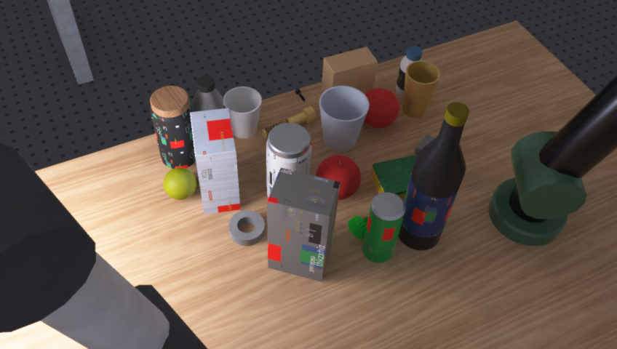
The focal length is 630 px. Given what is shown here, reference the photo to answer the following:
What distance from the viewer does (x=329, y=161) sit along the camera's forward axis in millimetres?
1083

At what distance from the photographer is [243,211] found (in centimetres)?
107.2

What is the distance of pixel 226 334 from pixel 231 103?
0.45 metres

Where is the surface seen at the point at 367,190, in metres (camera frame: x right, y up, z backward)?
(0.107, -0.030, -1.135)

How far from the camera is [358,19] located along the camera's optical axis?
2.80 meters

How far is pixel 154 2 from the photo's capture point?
2810mm

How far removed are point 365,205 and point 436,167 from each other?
23.4 cm

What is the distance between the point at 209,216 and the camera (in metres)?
1.09

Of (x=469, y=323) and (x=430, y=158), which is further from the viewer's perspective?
(x=469, y=323)

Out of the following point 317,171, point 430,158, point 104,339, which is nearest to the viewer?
point 104,339

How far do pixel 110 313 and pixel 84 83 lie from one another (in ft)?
6.84

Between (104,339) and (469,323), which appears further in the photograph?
(469,323)

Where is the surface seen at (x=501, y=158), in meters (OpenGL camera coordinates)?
(0.369, 0.030, -1.196)

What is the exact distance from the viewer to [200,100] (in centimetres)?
108.6

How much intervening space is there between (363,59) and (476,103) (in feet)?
0.85

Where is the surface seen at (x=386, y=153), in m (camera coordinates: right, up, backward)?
(0.149, 0.039, -1.192)

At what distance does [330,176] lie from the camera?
42.04 inches

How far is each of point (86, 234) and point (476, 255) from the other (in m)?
0.76

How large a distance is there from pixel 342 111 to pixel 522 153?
34.8 cm

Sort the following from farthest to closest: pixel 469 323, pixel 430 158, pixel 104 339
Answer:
pixel 469 323 > pixel 430 158 > pixel 104 339

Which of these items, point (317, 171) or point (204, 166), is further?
point (317, 171)

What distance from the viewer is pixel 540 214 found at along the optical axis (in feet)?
3.34

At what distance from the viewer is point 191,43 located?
2.65m
